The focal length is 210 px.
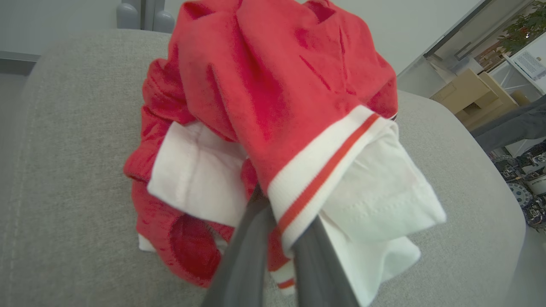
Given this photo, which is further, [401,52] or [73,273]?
[401,52]

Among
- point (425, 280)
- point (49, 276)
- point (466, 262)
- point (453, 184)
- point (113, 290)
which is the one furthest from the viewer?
point (453, 184)

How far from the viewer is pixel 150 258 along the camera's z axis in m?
0.141

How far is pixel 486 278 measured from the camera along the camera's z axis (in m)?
0.274

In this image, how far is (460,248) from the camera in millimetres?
277

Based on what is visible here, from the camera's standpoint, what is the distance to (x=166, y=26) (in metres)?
0.494

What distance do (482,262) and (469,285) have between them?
0.215ft

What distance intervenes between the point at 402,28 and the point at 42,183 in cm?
93.9

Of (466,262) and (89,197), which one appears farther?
(466,262)

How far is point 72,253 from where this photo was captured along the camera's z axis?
0.123 m

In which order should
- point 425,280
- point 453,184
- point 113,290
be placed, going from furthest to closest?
point 453,184
point 425,280
point 113,290

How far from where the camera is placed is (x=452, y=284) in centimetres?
23.5

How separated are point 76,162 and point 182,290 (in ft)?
0.381

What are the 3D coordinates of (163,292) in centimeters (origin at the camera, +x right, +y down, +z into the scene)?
(-7.4, 8.3, 13.4)

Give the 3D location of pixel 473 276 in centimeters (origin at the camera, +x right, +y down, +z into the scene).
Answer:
(26.5, 14.7, 26.3)

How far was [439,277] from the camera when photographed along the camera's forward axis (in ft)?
0.755

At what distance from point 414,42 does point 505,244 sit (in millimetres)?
722

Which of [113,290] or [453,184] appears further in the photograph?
[453,184]

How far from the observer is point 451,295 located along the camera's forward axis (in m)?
0.226

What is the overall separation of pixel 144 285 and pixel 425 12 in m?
0.955

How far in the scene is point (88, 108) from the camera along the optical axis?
0.532 feet

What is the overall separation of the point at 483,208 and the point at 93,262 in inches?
21.44

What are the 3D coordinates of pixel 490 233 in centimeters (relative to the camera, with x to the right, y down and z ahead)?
(36.6, 11.3, 33.4)
